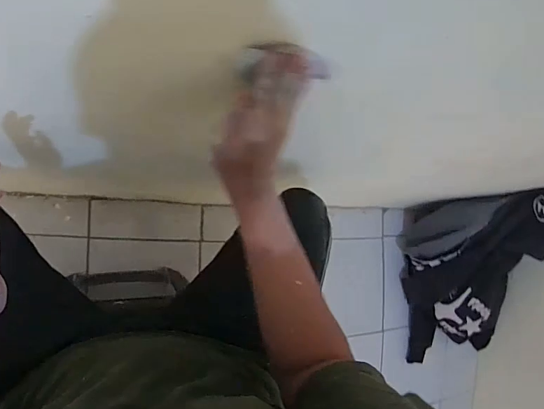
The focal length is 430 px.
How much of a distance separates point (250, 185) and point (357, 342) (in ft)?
3.373

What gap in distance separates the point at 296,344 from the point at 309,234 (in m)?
0.348

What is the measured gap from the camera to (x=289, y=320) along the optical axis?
1.508 feet

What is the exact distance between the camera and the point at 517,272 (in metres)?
1.233

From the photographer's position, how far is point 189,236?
1.141 meters

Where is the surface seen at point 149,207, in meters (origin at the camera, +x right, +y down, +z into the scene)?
(-0.320, 0.009, 1.095)

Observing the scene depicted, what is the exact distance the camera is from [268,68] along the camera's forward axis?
0.392m

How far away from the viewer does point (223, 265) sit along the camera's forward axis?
715 mm

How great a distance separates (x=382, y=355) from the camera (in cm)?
129.6

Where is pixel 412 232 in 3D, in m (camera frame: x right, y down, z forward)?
(0.450, 0.093, 1.310)

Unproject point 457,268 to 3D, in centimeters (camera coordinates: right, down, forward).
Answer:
(56.4, 19.1, 119.2)

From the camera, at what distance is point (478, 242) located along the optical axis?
116.9cm

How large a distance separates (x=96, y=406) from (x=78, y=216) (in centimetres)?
82.7

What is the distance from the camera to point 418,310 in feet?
4.160

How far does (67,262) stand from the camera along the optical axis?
40.07 inches

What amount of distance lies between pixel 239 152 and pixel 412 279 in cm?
97.4
